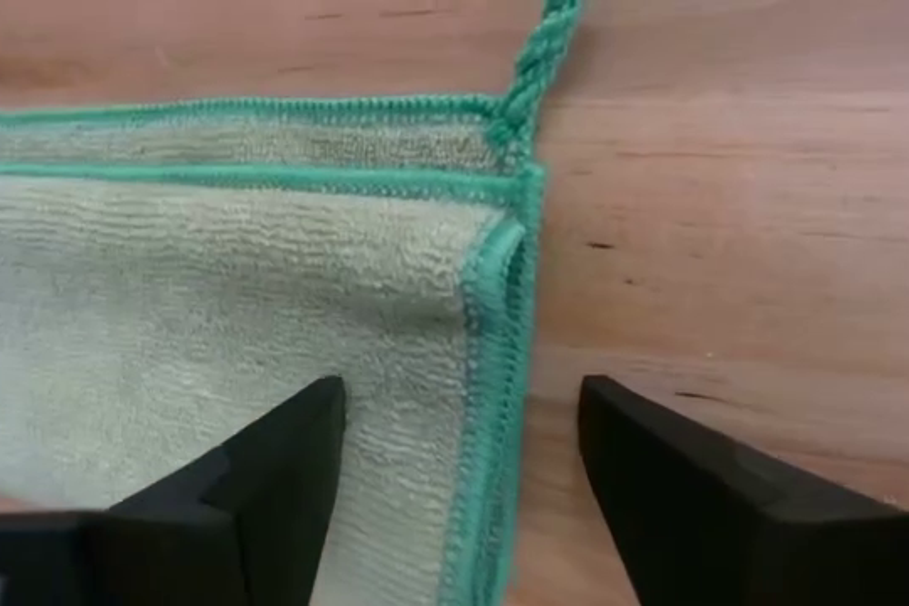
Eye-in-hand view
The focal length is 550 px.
Which way is the green towel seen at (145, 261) from the fingertips, left or right, and how far? Use cm. Format: JSON Use signs: + is right. -> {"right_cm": -7.3}
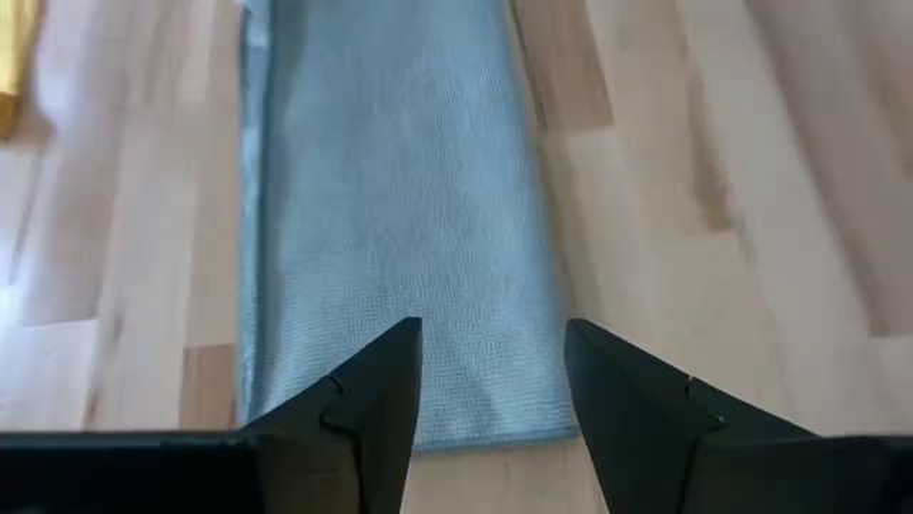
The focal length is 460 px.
Which way is the grey microfiber towel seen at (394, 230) from the fingertips, left or right, and how far? Use cm. Format: JSON Count right as positive. -> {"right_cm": -4.3}
